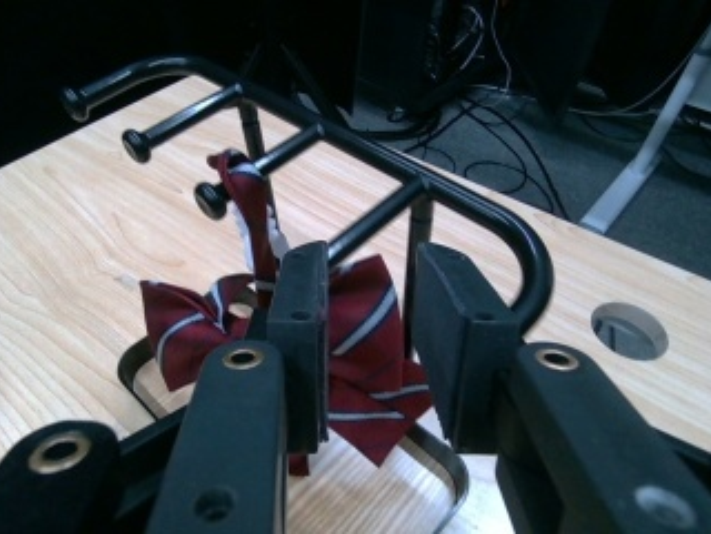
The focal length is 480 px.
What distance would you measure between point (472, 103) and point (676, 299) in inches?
62.42

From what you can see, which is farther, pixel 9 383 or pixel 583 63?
pixel 583 63

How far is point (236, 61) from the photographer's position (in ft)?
4.469

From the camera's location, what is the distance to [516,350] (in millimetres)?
77

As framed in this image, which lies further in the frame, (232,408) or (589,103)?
(589,103)

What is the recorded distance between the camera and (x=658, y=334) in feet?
1.124

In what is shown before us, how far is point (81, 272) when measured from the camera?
0.370 m

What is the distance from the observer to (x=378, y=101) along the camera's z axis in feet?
5.562

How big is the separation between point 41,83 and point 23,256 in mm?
661

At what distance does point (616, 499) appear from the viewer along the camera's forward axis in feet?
0.162

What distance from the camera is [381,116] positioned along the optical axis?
1719mm

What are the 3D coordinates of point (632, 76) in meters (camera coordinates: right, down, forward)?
(0.931, -0.642, 1.667)

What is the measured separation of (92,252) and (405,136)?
1.381 metres

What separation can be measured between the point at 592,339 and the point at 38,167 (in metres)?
0.516

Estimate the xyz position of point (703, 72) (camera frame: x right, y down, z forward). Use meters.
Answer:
(0.884, -0.496, 1.267)

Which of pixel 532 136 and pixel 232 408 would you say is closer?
pixel 232 408

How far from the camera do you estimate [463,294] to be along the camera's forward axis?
0.280ft

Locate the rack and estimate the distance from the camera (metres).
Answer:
(441,194), 0.145 metres

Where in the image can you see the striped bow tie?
(367, 334)
